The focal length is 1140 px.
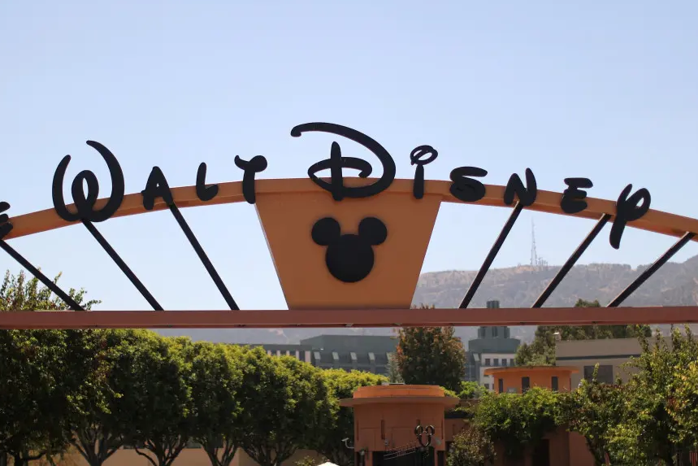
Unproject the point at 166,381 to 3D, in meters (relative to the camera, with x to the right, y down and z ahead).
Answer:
(-10.01, 8.10, 62.62)

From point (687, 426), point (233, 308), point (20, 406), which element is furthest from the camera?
point (20, 406)

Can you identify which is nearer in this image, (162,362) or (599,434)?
(599,434)

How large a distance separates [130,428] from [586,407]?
28.6 m

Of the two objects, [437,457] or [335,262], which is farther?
[437,457]

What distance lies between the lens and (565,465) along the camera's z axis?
64088 millimetres

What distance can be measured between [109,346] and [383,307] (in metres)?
32.2

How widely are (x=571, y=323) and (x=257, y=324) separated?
6.55 meters

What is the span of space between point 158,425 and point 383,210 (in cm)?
4023

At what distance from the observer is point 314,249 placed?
24468mm

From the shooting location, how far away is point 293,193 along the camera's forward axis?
24403 millimetres

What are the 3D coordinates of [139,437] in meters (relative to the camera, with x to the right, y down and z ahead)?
(-11.63, 11.36, 63.45)

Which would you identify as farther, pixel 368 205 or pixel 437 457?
pixel 437 457

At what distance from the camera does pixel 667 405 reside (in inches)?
1355

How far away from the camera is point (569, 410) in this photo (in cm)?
4458

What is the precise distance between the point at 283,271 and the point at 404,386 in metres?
19.1

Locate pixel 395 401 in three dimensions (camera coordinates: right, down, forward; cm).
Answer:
(171, 620, 4225)

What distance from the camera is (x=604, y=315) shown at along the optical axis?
24.0 metres

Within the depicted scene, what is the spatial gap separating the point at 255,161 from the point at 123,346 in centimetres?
3796

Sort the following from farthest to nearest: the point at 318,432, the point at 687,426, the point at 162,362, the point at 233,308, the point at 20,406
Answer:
1. the point at 318,432
2. the point at 162,362
3. the point at 20,406
4. the point at 687,426
5. the point at 233,308

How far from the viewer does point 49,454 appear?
44.4m

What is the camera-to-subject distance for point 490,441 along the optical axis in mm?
63496

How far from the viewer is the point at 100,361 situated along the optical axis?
41.9 m
